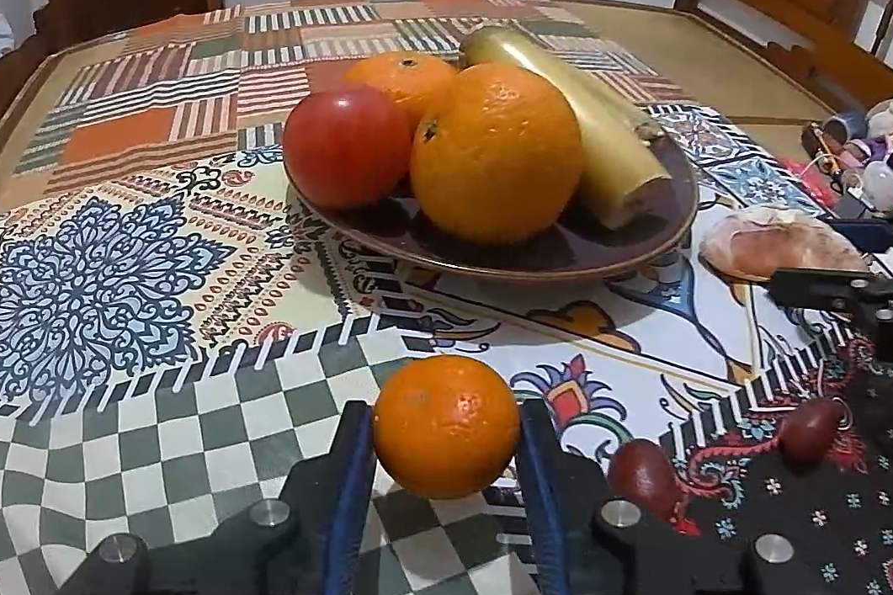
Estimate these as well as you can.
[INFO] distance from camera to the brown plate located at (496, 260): 18.3cm
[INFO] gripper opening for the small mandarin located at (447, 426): 3.2cm
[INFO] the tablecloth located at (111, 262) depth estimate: 19.8cm
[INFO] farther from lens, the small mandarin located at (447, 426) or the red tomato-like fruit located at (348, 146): The red tomato-like fruit
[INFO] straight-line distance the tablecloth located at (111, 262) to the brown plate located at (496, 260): 17.0cm
